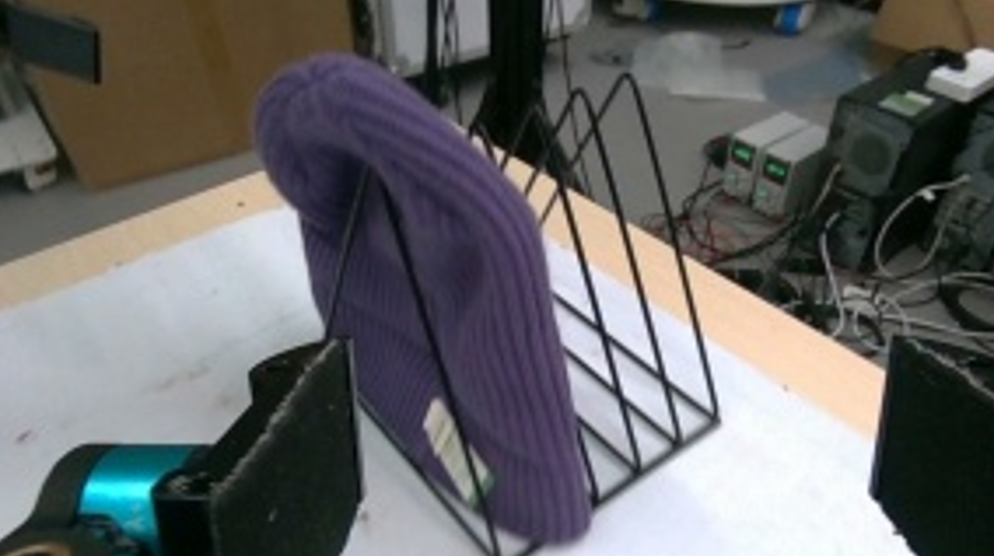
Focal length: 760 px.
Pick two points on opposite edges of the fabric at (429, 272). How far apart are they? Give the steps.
Real size ≈ 23.4 cm
Endpoints: (347, 56), (532, 540)
Size in pixels = √((532 − 347)² + (540 − 56)²) = 518 px
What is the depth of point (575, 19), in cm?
232.7
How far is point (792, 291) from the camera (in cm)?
156.2
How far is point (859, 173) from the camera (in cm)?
151.1
